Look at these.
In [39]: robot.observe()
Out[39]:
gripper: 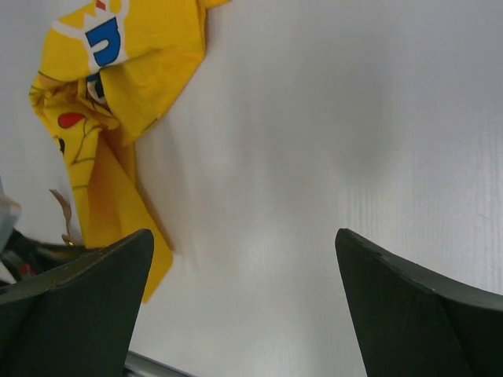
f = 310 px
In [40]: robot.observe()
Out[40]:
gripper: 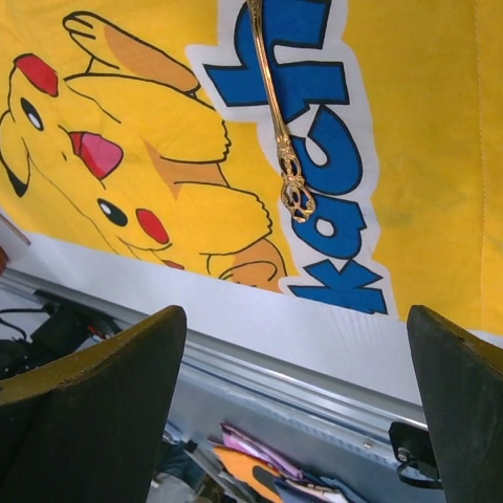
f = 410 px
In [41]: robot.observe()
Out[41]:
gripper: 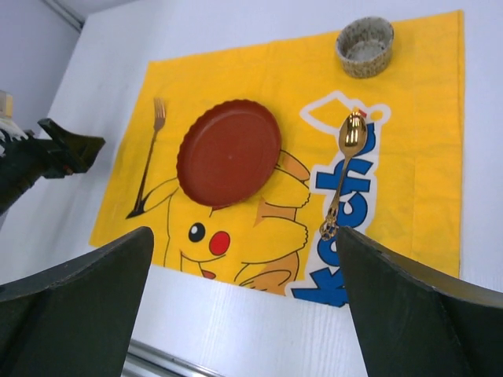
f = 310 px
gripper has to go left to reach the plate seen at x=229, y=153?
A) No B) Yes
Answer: B
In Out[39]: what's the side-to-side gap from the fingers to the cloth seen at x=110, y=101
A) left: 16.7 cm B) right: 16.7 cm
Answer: A
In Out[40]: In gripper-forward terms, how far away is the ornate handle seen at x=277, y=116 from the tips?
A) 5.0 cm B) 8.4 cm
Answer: B
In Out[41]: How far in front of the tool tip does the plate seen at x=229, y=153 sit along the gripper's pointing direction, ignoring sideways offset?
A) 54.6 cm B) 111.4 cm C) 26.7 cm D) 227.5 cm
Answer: C
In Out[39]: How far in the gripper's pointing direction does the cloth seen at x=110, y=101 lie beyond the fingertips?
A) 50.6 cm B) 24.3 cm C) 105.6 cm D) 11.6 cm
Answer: B
